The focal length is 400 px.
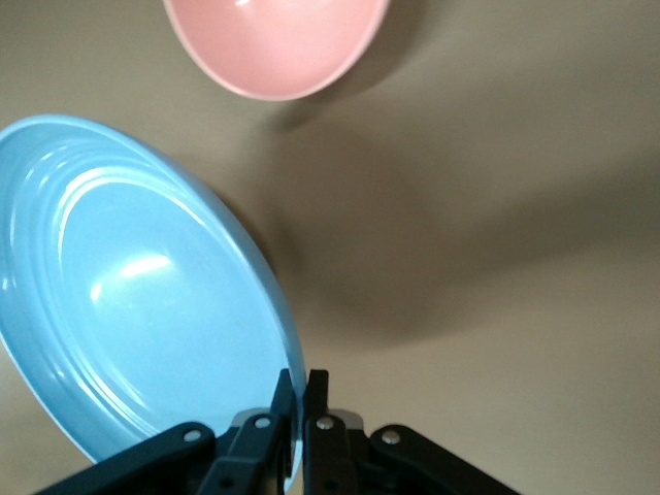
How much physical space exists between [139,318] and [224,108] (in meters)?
0.175

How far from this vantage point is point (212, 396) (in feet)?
0.641

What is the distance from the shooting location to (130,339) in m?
0.206

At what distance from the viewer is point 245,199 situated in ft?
1.071

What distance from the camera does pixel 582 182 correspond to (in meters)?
0.242

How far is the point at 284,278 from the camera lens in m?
0.344

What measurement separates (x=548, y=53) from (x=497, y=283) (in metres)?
0.148

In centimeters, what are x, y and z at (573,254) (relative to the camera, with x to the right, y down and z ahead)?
(15.8, 0.3, 26.0)

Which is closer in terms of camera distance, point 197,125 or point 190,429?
point 190,429

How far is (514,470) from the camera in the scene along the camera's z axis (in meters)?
0.344

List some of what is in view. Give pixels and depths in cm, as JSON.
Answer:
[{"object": "light blue plate", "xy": [144, 299], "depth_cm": 19.4}, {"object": "small pink bowl", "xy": [274, 40], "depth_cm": 25.8}]

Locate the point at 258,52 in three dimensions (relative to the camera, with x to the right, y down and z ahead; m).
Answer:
(-0.048, -0.128, 0.257)

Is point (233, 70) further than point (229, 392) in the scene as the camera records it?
Yes

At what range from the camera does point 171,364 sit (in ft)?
0.660

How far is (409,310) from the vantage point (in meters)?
0.316

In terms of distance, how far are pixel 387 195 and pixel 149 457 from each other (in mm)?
224

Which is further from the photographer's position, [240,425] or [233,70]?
[233,70]

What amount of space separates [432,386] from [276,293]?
240 millimetres
